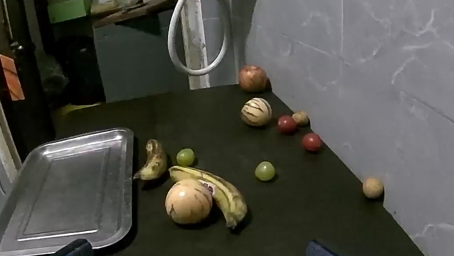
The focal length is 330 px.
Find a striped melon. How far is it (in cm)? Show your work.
Location: (188, 201)
Edges: (165, 201), (213, 201)
Apparent size = 213 - 165 = 48 px
Real size ~ 5.4 cm
Depth = focal length * real size / apparent size = 330 * 5.4 / 48 = 37.1 cm
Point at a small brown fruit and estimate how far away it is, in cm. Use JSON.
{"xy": [373, 187], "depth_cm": 36.9}
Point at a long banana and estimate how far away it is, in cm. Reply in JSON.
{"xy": [218, 191], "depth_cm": 38.3}
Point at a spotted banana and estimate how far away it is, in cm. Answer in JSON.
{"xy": [153, 161], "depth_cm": 46.2}
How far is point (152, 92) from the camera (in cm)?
144.5
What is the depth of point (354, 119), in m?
0.418
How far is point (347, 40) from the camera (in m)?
0.389
